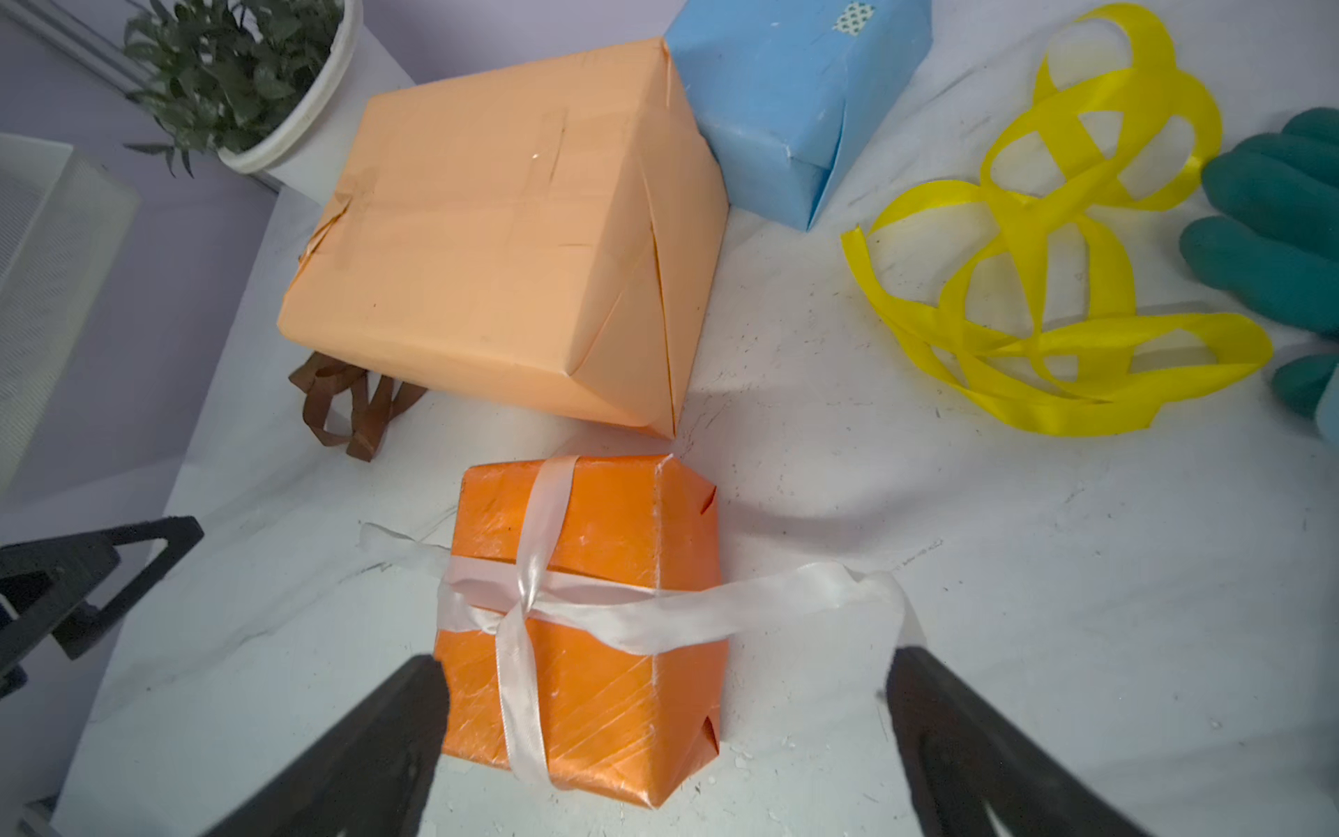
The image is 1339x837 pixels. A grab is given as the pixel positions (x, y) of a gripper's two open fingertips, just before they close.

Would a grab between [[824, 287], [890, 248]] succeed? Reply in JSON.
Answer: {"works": true}

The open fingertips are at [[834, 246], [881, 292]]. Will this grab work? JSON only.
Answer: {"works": false, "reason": "slips"}

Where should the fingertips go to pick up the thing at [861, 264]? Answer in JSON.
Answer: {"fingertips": [[818, 310], [916, 255]]}

